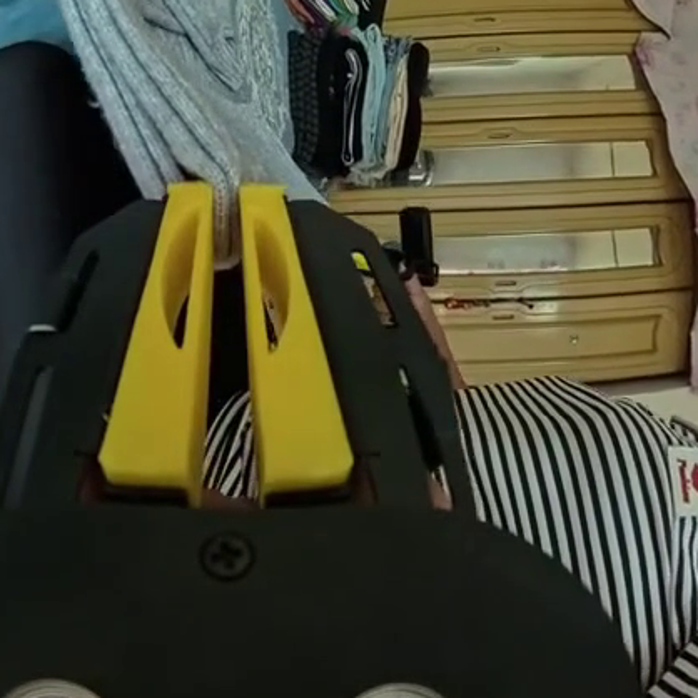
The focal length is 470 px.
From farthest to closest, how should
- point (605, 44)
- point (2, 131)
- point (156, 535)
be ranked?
point (605, 44) → point (2, 131) → point (156, 535)

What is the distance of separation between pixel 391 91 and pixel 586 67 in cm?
105.3

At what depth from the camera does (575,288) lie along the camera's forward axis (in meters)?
1.706

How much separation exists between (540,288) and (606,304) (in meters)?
0.284

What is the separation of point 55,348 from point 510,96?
186.3cm

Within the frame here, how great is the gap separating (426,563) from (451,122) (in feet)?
5.918

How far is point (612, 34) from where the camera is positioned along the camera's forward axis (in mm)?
1430

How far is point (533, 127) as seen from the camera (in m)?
1.579

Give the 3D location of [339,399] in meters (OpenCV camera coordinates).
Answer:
(-0.001, 0.008, 0.080)

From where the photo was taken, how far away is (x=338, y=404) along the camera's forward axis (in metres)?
0.079

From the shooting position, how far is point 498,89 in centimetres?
156.1

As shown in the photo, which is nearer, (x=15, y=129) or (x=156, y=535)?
(x=156, y=535)

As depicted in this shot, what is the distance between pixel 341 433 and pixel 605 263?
6.245 ft

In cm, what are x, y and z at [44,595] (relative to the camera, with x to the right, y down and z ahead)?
(-3.3, 3.3, 4.7)

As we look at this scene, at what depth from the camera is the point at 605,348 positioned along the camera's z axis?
1749 mm

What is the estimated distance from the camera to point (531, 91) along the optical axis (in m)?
1.546

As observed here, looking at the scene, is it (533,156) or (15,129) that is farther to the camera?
(533,156)

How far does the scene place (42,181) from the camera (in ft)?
0.782

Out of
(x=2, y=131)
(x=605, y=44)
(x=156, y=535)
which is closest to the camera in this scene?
(x=156, y=535)

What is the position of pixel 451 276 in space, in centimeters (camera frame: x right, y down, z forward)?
(38.6, -25.4, 174.8)

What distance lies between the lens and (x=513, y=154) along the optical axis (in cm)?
161.7

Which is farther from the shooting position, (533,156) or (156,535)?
(533,156)

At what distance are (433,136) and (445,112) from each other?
10.0cm
